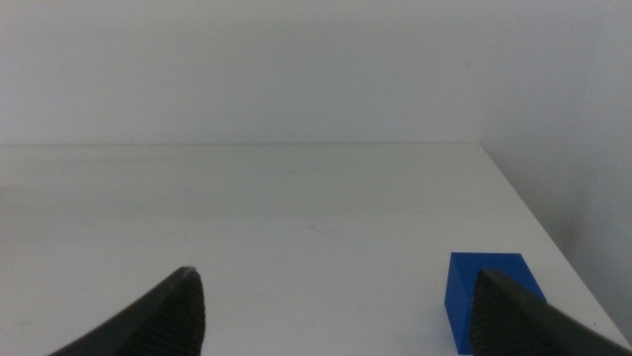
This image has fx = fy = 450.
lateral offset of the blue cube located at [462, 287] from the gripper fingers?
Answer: That's 9.1 centimeters right.
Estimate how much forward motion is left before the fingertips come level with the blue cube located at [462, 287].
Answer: About 15.8 centimeters along the axis.
